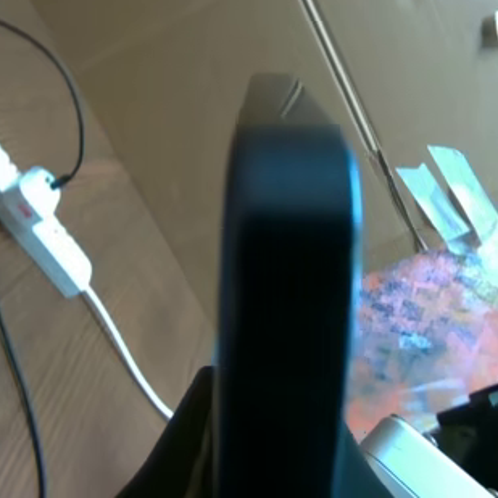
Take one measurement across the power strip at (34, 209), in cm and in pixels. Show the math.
Physical span ≈ 6.5 cm
Opposite edges: (10, 230), (57, 190)
Span in pixels = √((57 - 10)² + (230 - 190)²) = 62 px
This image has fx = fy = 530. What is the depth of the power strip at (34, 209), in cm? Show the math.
Distance = focal length × physical span / span in pixels = 530 × 6.5 / 62 = 55.6 cm
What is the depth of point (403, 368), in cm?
110.5
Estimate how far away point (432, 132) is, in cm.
96.1
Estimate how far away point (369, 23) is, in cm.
91.5
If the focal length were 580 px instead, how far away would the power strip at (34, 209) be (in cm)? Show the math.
Distance = focal length × physical span / span in pixels = 580 × 6.5 / 62 = 60.8 cm
